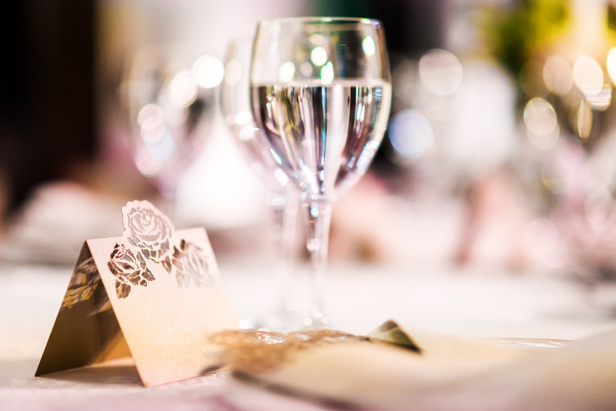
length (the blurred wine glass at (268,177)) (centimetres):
19.8
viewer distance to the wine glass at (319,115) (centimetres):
59.6
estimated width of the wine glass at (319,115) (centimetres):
7.4
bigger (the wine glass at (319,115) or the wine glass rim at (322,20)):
wine glass
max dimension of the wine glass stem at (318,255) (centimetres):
7.3
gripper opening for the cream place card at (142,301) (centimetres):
8.1
